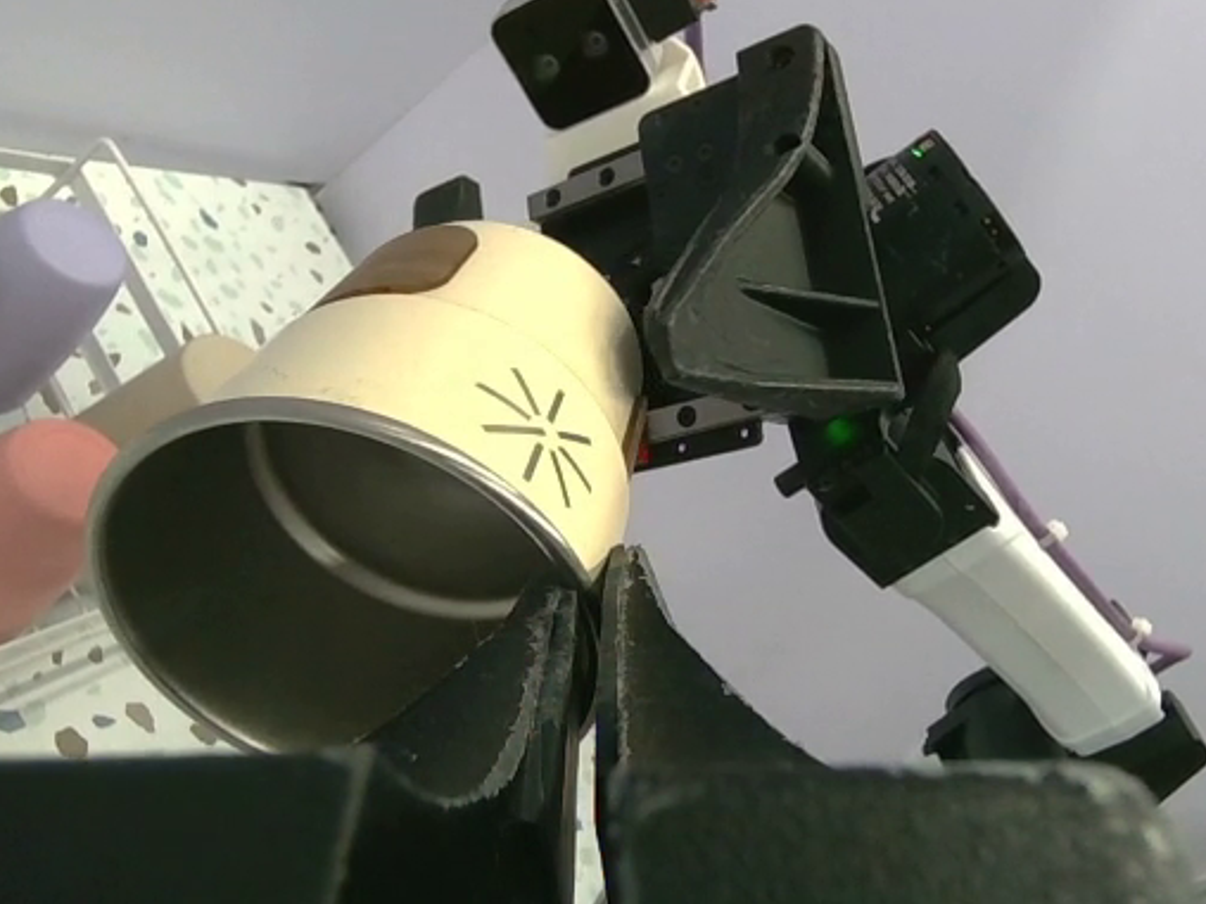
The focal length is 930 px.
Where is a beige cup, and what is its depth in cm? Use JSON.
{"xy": [309, 544], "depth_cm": 17.3}
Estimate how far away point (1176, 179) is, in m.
0.753
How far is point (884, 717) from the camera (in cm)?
89.6
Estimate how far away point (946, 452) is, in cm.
36.6
